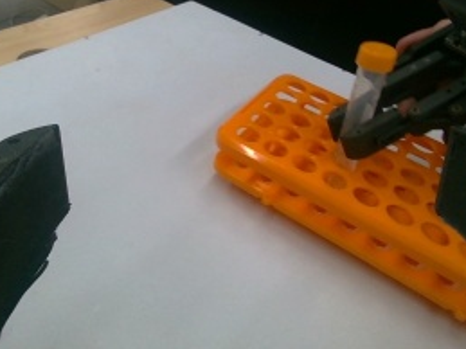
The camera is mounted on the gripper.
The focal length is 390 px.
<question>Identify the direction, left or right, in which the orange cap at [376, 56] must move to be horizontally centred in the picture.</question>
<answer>Left.</answer>
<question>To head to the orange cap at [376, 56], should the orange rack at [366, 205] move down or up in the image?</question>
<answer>Up.</answer>
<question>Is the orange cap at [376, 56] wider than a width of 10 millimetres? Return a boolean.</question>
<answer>True</answer>
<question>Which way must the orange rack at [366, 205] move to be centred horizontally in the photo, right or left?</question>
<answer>Left.</answer>
